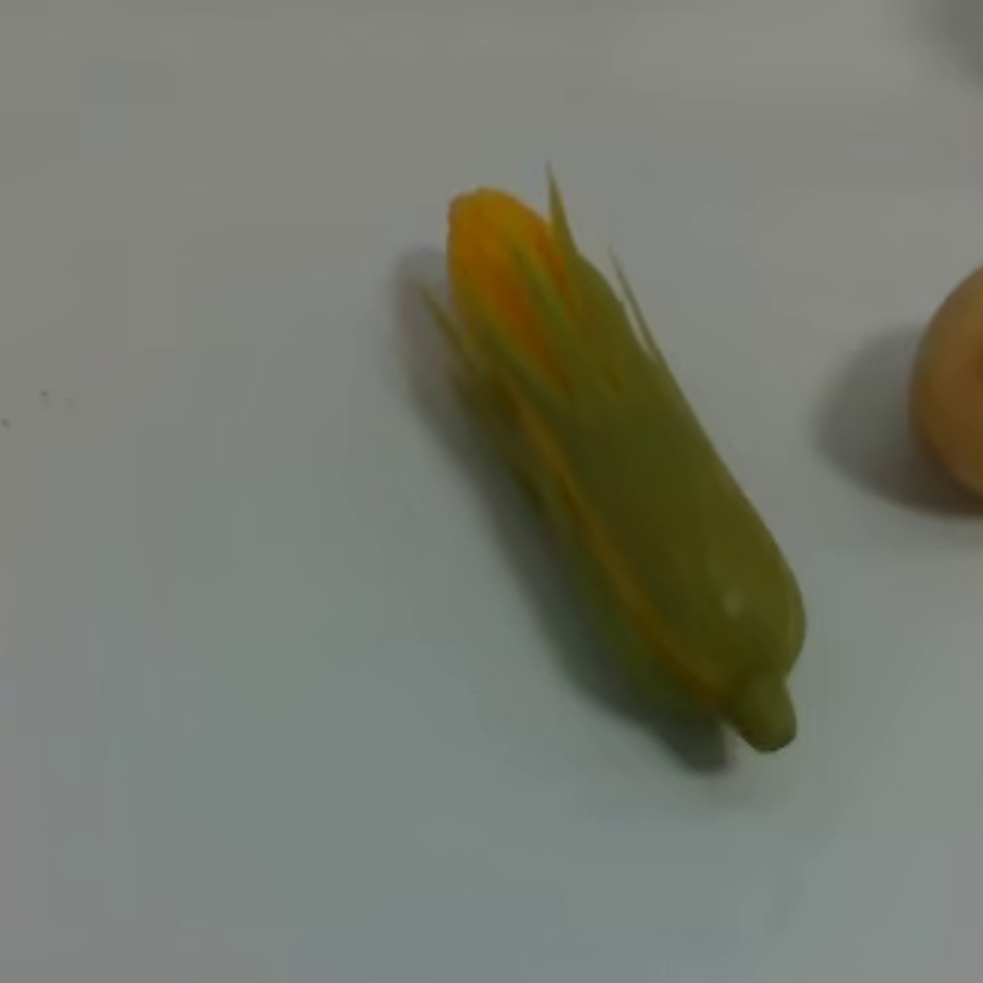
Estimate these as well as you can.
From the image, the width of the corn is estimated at 5 centimeters.
